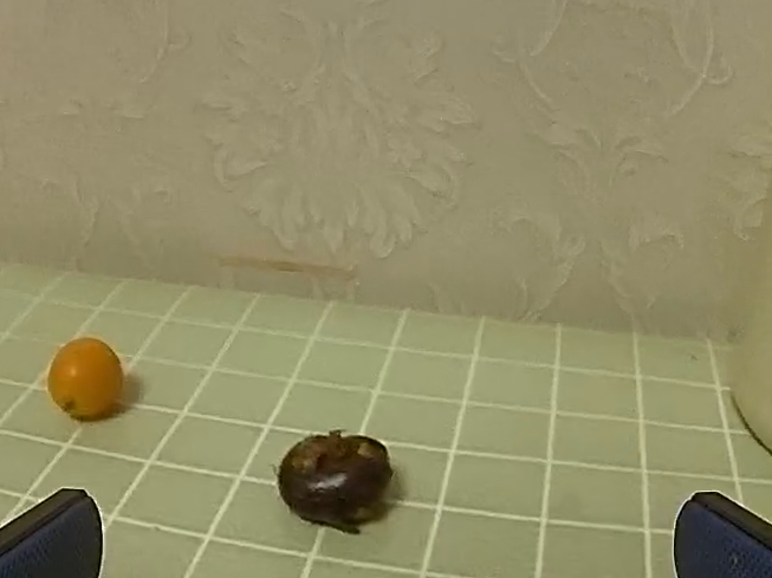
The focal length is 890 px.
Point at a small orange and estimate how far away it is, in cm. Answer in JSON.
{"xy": [84, 374], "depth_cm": 34.6}
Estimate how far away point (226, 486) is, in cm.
32.3
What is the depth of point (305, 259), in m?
0.471
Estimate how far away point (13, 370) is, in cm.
38.5
